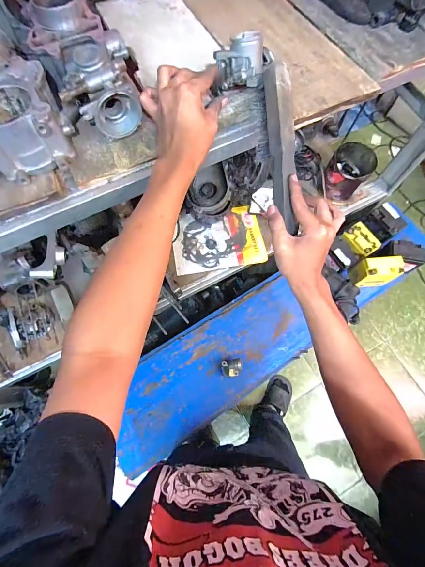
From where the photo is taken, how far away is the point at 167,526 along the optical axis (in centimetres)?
23.6

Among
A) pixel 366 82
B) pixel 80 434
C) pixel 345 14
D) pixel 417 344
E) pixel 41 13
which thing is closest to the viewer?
pixel 80 434

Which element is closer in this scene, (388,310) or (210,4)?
(210,4)

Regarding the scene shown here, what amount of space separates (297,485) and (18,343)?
34.06 inches

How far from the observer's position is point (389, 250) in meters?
0.923

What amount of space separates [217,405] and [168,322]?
0.502 m

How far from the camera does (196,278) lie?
0.949 m

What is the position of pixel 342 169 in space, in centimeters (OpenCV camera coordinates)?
(46.9, -40.9, 102.6)

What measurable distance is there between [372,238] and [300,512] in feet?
2.930

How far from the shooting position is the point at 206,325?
94.4 centimetres

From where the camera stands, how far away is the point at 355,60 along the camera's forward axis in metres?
0.482

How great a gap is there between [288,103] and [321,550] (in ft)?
1.608

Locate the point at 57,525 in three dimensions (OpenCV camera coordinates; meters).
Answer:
(-0.102, 0.160, 0.188)

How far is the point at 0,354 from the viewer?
0.849 m

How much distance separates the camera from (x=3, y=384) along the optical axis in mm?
840

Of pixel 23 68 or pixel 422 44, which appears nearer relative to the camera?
pixel 23 68

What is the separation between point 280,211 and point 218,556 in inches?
14.28

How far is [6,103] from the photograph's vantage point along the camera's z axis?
35.4 cm

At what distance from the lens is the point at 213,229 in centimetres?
101.7

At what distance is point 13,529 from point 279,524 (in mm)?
214

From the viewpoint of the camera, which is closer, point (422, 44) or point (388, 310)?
point (422, 44)

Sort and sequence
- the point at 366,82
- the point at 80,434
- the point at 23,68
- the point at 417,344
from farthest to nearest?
1. the point at 417,344
2. the point at 366,82
3. the point at 23,68
4. the point at 80,434

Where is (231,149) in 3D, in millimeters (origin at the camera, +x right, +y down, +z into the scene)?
(29, -200, 428)
